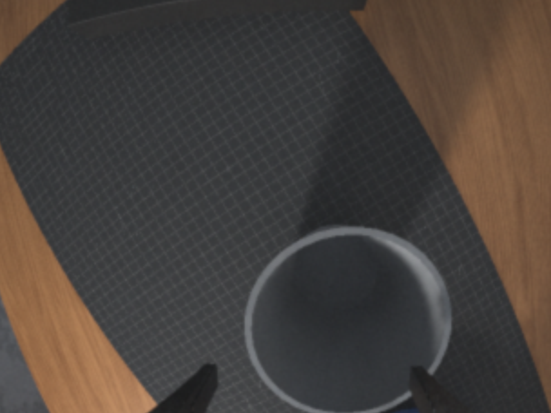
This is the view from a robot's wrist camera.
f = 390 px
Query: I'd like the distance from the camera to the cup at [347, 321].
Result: In camera coordinates, the cup at [347, 321] has a depth of 242 millimeters.
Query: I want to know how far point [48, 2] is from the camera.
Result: The distance between the lens and point [48, 2] is 263 millimeters.
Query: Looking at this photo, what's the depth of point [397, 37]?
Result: Point [397, 37] appears at a camera distance of 243 millimeters.
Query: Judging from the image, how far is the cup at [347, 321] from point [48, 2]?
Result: Between the cup at [347, 321] and point [48, 2], the distance is 350 millimeters.
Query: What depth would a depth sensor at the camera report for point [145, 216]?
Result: Measured from the camera, point [145, 216] is 269 millimeters away.
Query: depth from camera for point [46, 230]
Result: Judging by eye, point [46, 230] is 278 millimeters from the camera.
